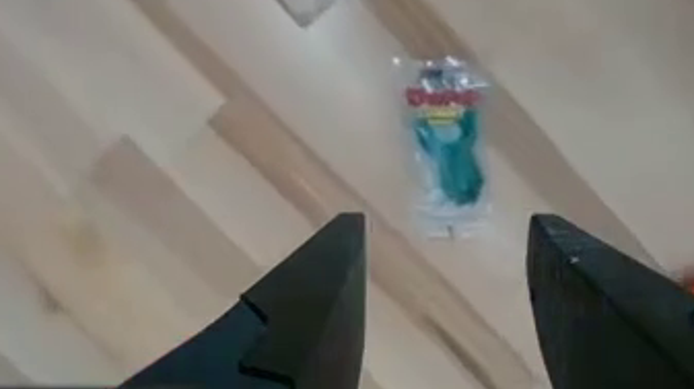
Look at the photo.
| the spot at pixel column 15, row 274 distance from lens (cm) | 32.3 |
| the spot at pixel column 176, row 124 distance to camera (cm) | 28.2 |
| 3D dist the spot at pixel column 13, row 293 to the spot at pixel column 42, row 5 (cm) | 13.7 |
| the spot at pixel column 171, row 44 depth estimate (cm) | 26.9 |
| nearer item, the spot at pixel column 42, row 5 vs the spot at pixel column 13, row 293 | spot at pixel column 42, row 5 |
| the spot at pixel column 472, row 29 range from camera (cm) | 24.6 |
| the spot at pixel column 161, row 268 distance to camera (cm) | 30.9 |
